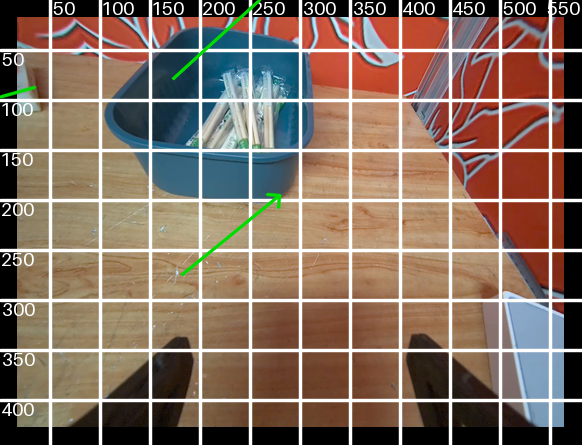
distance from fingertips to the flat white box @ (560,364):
7.4 inches.
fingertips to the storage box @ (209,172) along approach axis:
4.9 inches.
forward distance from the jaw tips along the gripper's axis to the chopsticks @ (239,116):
9.8 inches.
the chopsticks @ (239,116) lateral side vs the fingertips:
Left.
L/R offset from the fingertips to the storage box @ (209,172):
3.1 inches left.
